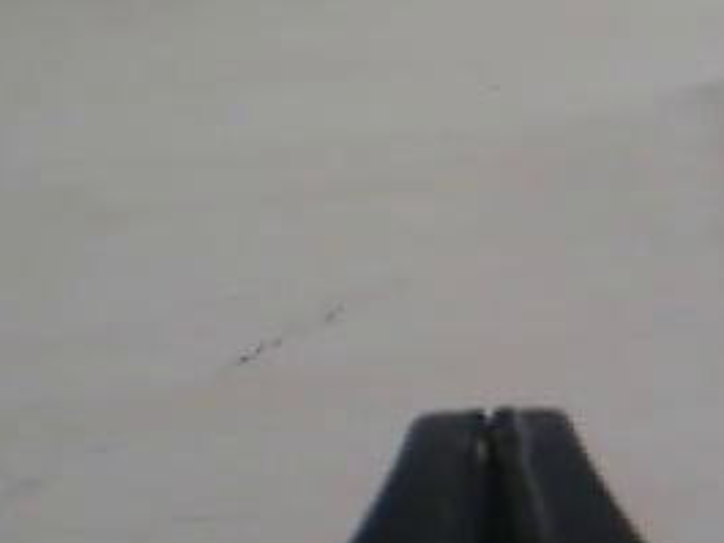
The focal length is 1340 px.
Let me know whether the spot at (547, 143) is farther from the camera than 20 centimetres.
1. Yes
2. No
1. Yes
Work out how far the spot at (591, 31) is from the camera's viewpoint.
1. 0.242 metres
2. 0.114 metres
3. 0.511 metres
3. 0.511 metres
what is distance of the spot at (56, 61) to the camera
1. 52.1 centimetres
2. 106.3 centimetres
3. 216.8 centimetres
1. 52.1 centimetres
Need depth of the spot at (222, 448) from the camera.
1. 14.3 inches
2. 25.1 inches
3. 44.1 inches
1. 14.3 inches
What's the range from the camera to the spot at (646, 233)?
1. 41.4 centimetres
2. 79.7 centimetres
1. 41.4 centimetres
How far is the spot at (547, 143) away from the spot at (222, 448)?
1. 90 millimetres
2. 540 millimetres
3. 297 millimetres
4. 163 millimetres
4. 163 millimetres
